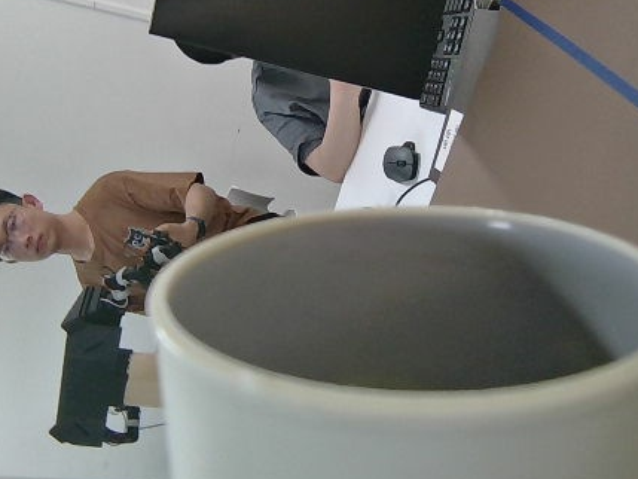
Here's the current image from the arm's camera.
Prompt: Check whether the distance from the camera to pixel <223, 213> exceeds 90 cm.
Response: Yes

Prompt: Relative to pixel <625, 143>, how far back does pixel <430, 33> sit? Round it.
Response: 30 cm

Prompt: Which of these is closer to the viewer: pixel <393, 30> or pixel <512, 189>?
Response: Pixel <512, 189>

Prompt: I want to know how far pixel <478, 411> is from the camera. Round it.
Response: 7 cm

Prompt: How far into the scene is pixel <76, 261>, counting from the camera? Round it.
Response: 219 cm

